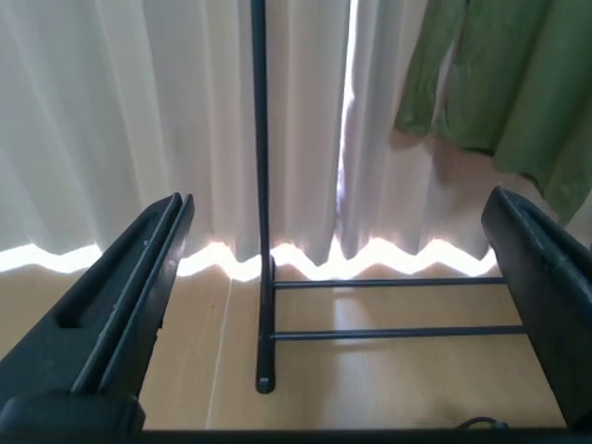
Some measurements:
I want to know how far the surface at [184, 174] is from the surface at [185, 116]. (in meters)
It comes to 0.144m.
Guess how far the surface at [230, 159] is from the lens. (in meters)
Maybe 0.942m.
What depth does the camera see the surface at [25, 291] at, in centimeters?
Its depth is about 108.1cm.
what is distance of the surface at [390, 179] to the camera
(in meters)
It's 1.004m away.
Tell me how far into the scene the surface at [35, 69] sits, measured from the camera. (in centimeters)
Estimated at 81.6cm.
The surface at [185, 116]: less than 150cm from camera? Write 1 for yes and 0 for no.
1
